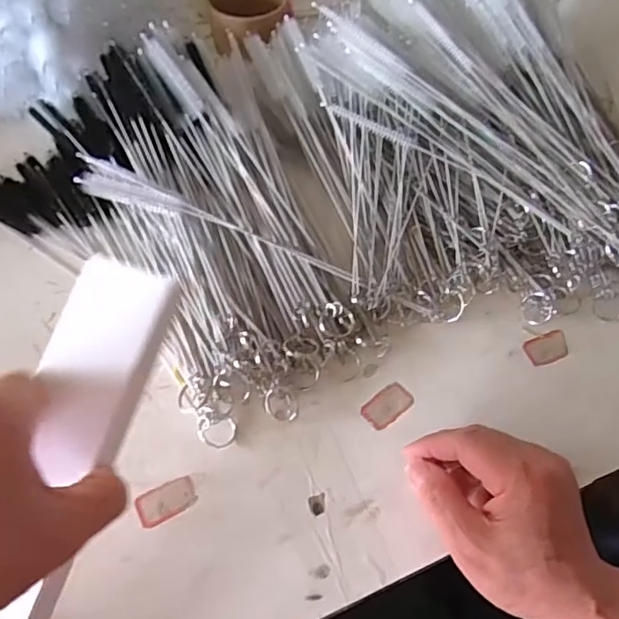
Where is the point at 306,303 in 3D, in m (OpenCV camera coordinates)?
(-0.001, -0.003, 0.426)

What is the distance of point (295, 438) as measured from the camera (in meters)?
0.389

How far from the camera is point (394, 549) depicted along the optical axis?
1.131 feet

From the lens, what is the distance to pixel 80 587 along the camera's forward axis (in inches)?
13.46

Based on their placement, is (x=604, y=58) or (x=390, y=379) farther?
(x=604, y=58)

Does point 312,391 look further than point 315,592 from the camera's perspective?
Yes

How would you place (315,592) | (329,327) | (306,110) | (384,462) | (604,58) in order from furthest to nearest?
(604,58) > (306,110) > (329,327) > (384,462) > (315,592)

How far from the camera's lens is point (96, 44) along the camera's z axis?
0.531m

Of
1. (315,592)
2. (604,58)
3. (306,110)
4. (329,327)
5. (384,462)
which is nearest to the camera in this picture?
(315,592)

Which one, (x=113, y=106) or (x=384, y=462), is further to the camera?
(x=113, y=106)

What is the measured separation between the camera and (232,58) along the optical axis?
1.725 feet

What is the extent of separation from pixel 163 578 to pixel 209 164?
305 millimetres

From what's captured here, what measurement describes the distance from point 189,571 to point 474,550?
0.559 feet

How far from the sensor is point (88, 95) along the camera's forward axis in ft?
1.721

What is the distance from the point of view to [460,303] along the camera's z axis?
1.390 feet

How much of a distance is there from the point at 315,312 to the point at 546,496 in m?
0.205

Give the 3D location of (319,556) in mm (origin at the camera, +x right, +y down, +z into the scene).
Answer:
(6, 153, 346)

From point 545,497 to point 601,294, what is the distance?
19.4cm

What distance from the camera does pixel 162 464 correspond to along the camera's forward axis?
38.6 centimetres

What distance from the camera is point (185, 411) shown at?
398mm

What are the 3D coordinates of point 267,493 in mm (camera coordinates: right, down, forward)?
(-26, 120, 371)

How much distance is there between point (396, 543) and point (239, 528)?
0.099 meters

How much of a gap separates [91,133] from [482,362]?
367mm
